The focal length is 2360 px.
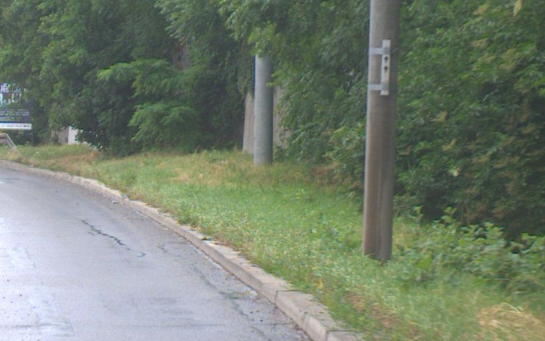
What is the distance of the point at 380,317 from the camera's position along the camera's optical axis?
1480cm

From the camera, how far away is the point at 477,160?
2641 centimetres

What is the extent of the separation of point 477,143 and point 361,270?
863cm

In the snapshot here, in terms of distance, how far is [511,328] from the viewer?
1441 cm

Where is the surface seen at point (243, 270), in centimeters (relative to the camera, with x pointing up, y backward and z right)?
(-89, -2133, -26)

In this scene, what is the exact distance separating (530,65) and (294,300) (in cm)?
954

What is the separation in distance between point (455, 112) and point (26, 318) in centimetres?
1115

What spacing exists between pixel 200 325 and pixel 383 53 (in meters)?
16.7

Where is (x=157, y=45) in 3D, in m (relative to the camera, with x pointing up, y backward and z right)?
(2.91, -55.34, -2.70)

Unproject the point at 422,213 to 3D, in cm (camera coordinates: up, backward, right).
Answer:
(-47, -2642, 167)

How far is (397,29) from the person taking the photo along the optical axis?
96.6 feet

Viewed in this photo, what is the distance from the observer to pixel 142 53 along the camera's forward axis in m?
55.4

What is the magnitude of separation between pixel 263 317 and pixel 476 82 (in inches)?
417

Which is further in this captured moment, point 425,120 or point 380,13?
point 380,13

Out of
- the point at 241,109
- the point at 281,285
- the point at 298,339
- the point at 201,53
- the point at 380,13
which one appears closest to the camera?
the point at 298,339

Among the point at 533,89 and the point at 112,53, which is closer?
the point at 533,89

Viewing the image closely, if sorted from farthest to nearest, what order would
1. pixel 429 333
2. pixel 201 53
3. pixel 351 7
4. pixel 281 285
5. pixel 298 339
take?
pixel 201 53 → pixel 351 7 → pixel 281 285 → pixel 298 339 → pixel 429 333

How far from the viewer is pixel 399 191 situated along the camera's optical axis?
2672cm

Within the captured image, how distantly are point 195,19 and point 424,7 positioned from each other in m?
16.0

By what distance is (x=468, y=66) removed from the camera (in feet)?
88.2

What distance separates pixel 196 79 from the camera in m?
49.9

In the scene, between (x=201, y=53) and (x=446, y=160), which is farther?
(x=201, y=53)

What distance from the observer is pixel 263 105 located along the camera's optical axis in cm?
5012
